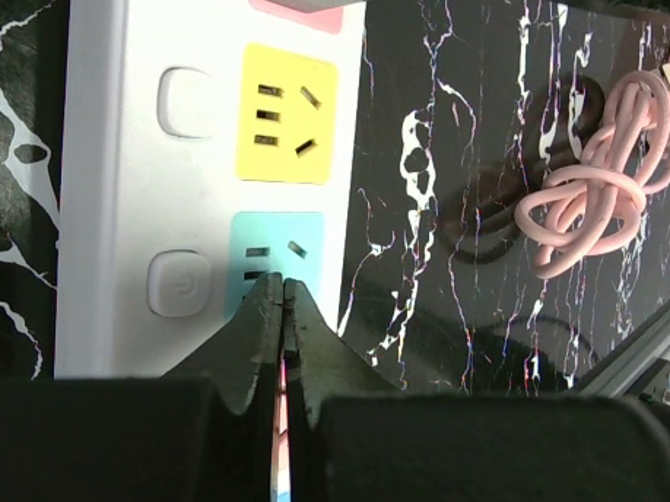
**Question:** Given 33 centimetres, is point (378,48) nearer the camera than that? (Y/N)
**Answer:** Y.

**Question:** Order point (243,148) and point (667,180) by distance to the camera: which is closest?
**Answer:** point (243,148)

**Question:** In this picture, how far from the camera is point (114,361), in centimetres? A rough figure will do. Leave out the unit.
**Answer:** 12

**Question:** Depth estimate for point (581,187), please. In centimetres, please. A rough figure will do. Leave out the unit.
**Answer:** 33

